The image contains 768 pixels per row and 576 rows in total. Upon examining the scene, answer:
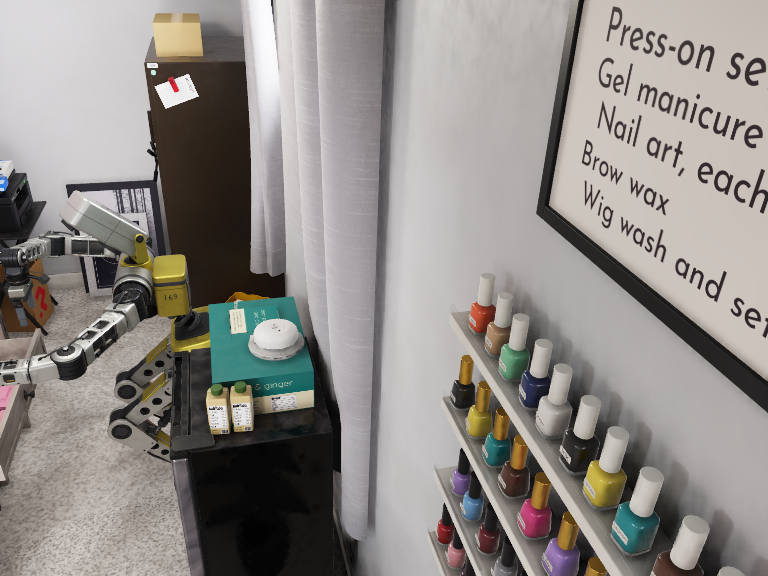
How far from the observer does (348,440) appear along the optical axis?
1.651 metres

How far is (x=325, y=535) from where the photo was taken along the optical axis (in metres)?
1.942

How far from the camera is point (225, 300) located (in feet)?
11.479

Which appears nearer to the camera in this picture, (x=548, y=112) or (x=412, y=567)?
(x=548, y=112)

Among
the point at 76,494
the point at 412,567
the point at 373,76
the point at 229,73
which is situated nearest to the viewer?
the point at 373,76

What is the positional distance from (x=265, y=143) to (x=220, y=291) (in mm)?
1000

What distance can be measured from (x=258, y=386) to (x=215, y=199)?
170.4cm

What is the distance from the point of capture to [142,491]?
2.641 metres

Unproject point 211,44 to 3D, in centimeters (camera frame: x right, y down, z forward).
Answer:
(-88.1, -124.4, 329.2)

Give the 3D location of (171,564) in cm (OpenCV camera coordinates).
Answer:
(-77.4, 100.8, 234.9)

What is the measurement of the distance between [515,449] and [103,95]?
3.546 metres

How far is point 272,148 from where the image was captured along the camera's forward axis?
111.04 inches

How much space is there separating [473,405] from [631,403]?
29.0 centimetres

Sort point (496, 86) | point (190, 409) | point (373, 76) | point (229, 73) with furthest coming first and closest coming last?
point (229, 73)
point (190, 409)
point (373, 76)
point (496, 86)

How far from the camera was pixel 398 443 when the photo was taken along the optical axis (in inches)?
56.72

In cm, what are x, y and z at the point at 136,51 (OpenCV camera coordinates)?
(-134.8, -128.8, 351.1)

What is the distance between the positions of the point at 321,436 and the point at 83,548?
1280 mm

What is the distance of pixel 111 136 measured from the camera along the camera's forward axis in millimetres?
3690

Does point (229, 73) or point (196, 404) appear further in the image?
point (229, 73)

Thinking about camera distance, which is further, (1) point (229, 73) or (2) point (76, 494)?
(1) point (229, 73)

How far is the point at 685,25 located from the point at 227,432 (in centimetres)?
152.1

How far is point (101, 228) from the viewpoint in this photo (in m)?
2.062

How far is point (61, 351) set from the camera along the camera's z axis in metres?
1.816
